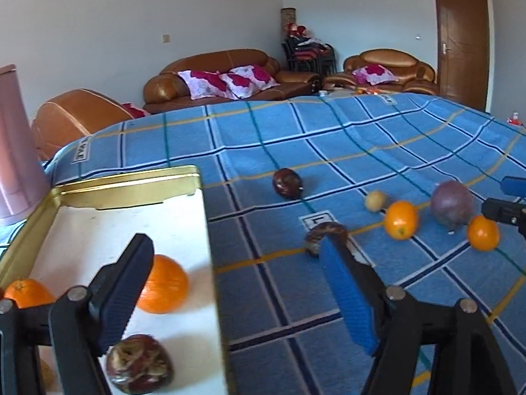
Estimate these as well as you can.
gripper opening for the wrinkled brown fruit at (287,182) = 3.6 cm
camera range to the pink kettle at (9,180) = 26.2 cm
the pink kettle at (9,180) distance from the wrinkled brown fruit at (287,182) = 35.2 cm
